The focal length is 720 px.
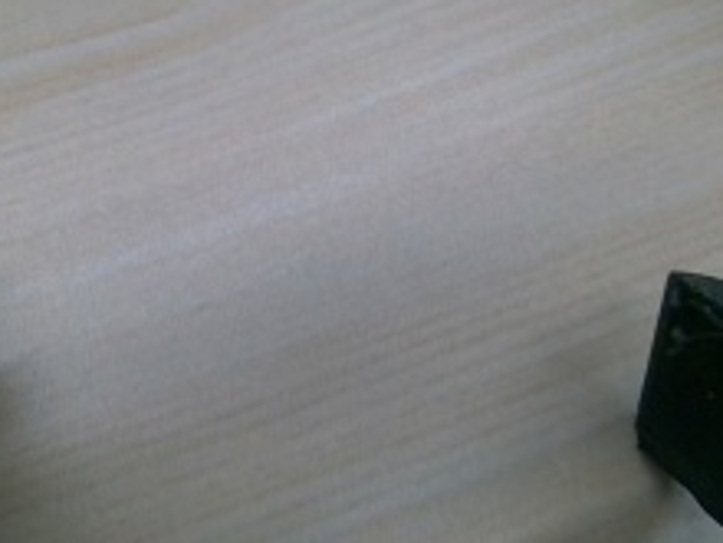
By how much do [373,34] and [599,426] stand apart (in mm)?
76

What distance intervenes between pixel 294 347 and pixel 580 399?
0.041 meters

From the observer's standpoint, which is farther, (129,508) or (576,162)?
(576,162)

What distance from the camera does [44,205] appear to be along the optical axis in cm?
10.7

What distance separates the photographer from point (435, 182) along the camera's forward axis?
120mm

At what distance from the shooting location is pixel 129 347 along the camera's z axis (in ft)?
0.329

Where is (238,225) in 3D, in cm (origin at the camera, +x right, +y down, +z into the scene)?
(-2.0, -0.7, 11.2)

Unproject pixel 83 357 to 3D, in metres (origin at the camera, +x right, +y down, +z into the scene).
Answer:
(-0.040, 0.012, 0.098)

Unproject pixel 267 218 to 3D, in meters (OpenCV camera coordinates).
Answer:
(-0.015, -0.008, 0.113)

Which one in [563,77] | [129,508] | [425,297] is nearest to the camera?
[129,508]

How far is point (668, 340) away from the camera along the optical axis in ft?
0.293

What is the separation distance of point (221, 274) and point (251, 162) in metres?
0.020

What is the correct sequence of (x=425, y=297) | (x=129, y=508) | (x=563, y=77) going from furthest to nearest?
(x=563, y=77) → (x=425, y=297) → (x=129, y=508)

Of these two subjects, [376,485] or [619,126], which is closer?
[376,485]

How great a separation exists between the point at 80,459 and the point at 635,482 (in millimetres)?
75

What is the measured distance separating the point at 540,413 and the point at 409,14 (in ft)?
0.246

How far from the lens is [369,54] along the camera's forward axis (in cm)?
13.0

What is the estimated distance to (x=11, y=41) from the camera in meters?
0.120

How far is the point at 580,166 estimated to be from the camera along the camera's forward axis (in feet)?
0.409

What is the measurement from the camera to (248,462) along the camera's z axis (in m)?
0.096

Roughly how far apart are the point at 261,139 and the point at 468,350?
4.7 centimetres

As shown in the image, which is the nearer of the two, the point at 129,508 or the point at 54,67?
the point at 129,508

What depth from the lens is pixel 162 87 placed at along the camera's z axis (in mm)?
120
